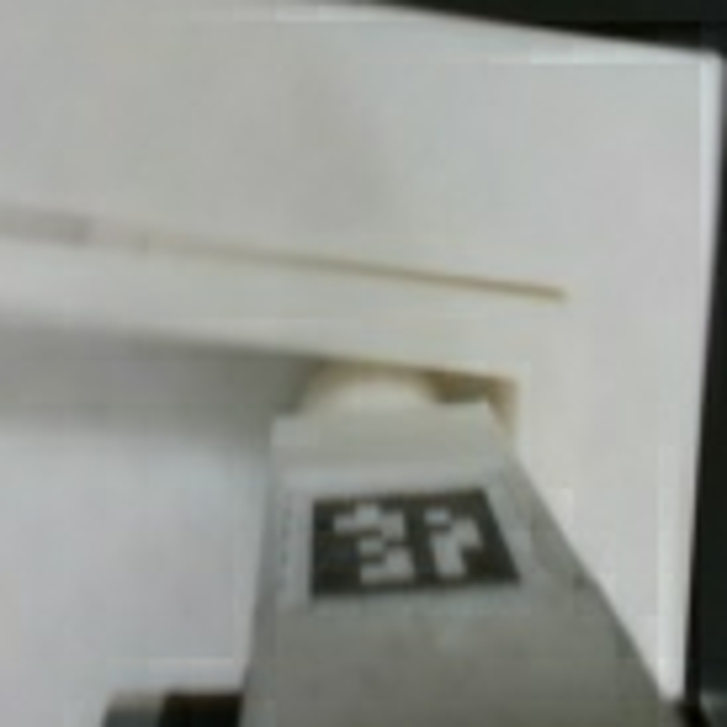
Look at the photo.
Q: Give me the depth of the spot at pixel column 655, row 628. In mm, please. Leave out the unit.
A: 124
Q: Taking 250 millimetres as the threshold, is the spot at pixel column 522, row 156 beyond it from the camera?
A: no
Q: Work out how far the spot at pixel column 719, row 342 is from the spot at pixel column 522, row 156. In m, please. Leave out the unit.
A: 0.055
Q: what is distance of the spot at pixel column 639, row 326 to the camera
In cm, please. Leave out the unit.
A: 12.0
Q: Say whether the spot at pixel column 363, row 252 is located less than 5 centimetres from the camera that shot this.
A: no
